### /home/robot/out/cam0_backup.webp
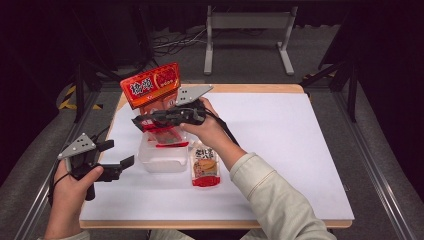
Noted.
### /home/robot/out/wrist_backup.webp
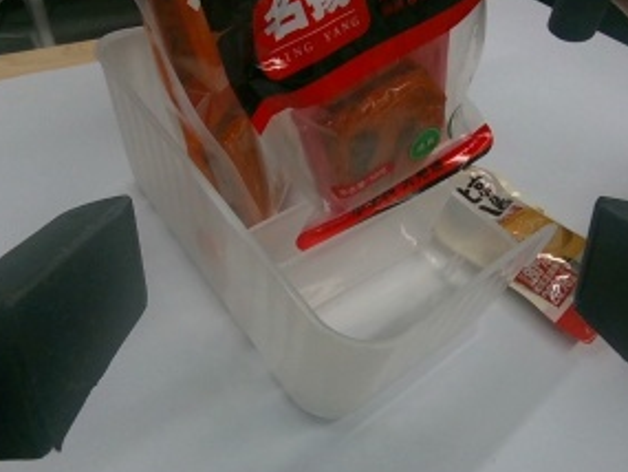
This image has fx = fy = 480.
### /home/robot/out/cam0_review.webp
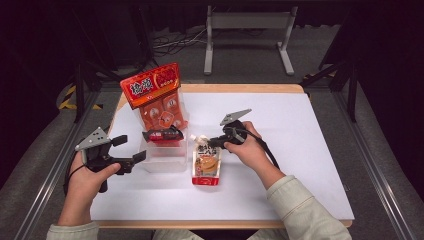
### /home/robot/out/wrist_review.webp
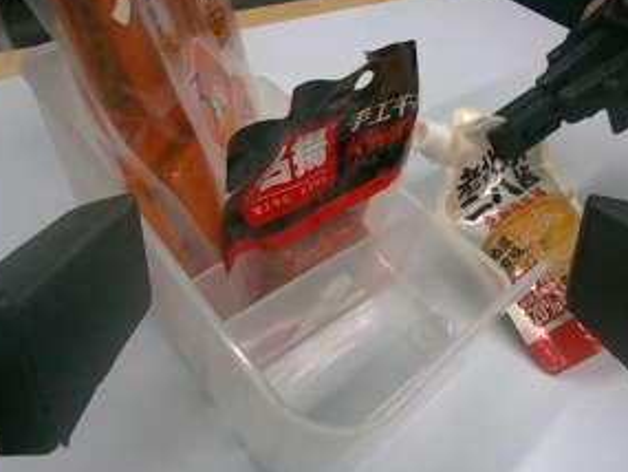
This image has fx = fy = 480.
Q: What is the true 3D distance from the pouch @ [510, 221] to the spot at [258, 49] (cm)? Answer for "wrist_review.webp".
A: 29.5
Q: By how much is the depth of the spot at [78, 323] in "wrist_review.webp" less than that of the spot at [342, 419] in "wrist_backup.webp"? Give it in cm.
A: 16.0
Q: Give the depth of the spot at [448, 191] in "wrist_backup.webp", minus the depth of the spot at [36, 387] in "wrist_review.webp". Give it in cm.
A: 21.1
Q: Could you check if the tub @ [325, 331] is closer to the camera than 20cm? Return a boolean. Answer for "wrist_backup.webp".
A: True
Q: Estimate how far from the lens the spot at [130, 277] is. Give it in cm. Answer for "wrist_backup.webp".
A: 8.2
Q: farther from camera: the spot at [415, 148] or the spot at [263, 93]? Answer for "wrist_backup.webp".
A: spot at [415, 148]
